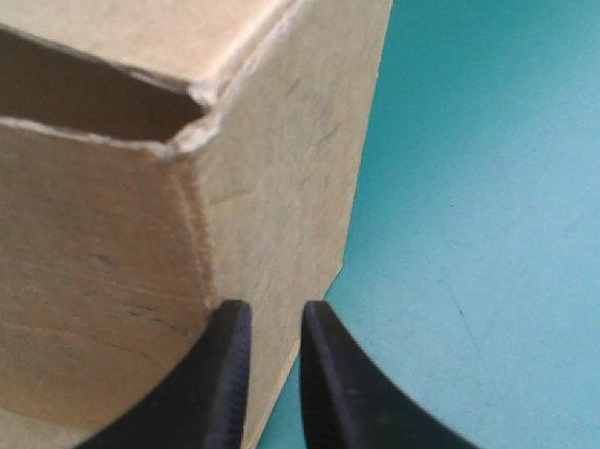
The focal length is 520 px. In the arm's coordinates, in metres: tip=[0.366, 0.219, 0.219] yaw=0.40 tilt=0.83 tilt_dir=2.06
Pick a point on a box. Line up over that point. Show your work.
Box: at (63, 225)
Spot straight below the gripper: (295, 401)
Offset right in the picture ≈ -0.039 m
Offset up in the picture ≈ 0.014 m
Picture right, in the arm's axes = (cos(yaw), sin(yaw)) = (cos(0.40), sin(0.40)) = (0.921, 0.389)
Picture up, in the arm's axes = (-sin(yaw), cos(yaw)) = (-0.389, 0.921)
Move = offset right × picture right + offset up × picture up = -0.039 × (0.921, 0.389) + 0.014 × (-0.389, 0.921) = (-0.041, -0.002) m
Target = tip + move = (0.366, 0.219) + (-0.041, -0.002) = (0.325, 0.217) m
Distance to move = √((-0.041)² + (-0.002)²) = 0.041 m
Lined up before the move (within 0.02 m)? 0.041 ≥ 0.02, so no
